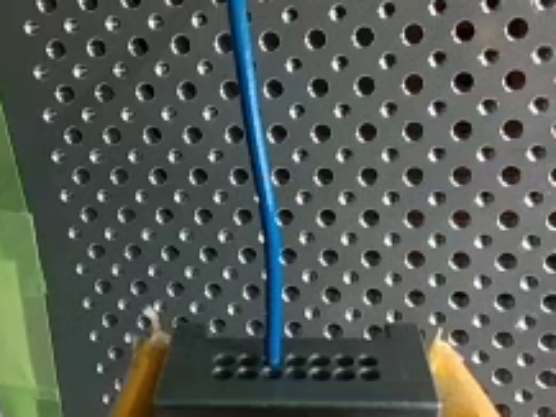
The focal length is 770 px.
- camera to point column 529, row 338 distance pls
A rough figure will do. Answer in a sentence.
- Point column 529, row 338 sits 353 mm from the camera.
- How far away does point column 398, row 78 sit from the point where this was shot? A rough figure will do. Answer in a sentence.
- Point column 398, row 78 lies at roughly 325 mm from the camera.
- How far is point column 523, row 72 from where the picture was taken? A rough figure will do. Answer in a sentence.
- Measured from the camera, point column 523, row 72 is 313 mm away.
- I'd like the distance from the camera to point column 293, row 106. A rough figure will do. Answer in a sentence.
- Judging by eye, point column 293, row 106 is 341 mm from the camera.
- How far off is point column 52, row 106 from whoever took this picture? A rough figure will do. Answer in a sentence.
- The camera sees point column 52, row 106 at a depth of 367 mm.
